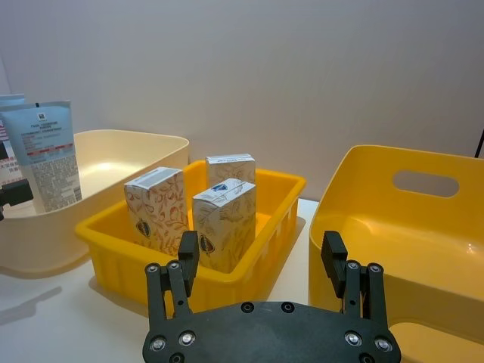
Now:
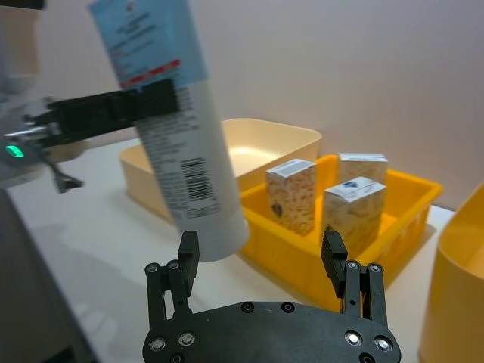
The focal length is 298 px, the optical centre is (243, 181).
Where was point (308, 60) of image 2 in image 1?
[165, 62]
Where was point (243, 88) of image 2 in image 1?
[95, 95]
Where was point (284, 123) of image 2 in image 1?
[148, 132]
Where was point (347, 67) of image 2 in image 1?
[206, 70]
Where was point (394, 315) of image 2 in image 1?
hidden
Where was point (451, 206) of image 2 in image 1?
[315, 196]
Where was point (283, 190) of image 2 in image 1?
[146, 205]
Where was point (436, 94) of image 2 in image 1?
[288, 94]
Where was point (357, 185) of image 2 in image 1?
[226, 187]
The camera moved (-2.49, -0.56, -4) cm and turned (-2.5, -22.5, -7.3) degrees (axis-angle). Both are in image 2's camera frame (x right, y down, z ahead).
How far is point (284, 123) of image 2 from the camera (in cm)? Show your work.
Same point in image 1: (148, 132)
Lens distortion: small
With the camera's turn undone = (148, 132) rotated by (2.5, 22.5, 7.3) degrees = (275, 117)
Shift in x = 275 − 284 = -9 px, too small to triangulate
Estimated depth ≈ 67.0 cm
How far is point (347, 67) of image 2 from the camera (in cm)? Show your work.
Same point in image 1: (206, 70)
Lens distortion: small
With the camera's turn undone = (206, 70) rotated by (2.5, 22.5, 7.3) degrees = (342, 54)
Shift in y = 54 − 67 = -13 px
Pixels from centre = 54 − 181 = -127 px
Depth = (focal length × move down − pixels from centre × move ahead) ÷ shift = (298 × (-0.56) − (-127) × (-4)) ÷ (-13) = (-166.88 − 508) ÷ (-13) = -674.88 ÷ (-13) = 51.9 cm
